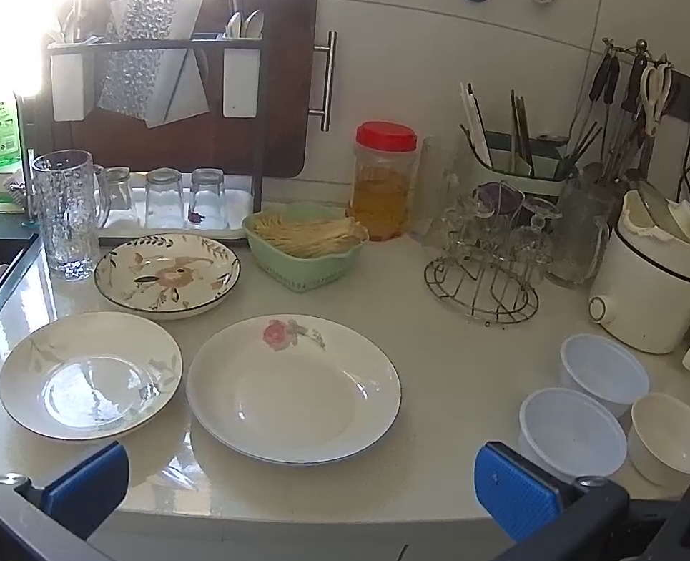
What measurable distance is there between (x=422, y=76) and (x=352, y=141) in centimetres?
15.7

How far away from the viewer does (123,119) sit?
2.315 feet

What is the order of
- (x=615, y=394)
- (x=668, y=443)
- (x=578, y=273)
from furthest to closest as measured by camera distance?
(x=578, y=273), (x=615, y=394), (x=668, y=443)

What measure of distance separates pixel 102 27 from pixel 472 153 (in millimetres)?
560

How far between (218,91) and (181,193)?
0.175m

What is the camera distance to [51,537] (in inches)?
2.62

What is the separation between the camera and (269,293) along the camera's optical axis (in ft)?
2.213

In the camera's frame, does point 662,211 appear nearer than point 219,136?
Yes

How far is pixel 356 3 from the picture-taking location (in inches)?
29.03

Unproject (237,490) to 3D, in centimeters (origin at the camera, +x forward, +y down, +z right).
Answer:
(41.9, 17.5, -8.9)

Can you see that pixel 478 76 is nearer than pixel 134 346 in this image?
No

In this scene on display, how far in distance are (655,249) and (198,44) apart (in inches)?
24.82

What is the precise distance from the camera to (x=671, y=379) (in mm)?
639

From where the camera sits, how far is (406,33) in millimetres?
769

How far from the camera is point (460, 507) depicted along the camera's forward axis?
0.436 meters

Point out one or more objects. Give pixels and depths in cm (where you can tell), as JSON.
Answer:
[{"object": "tall ribbed glass mug", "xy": [66, 213]}, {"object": "pale stone counter", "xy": [447, 374], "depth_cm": 59.0}]

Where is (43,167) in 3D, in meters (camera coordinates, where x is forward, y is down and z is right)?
(0.603, -0.153, -0.384)

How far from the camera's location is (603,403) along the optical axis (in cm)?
52.6
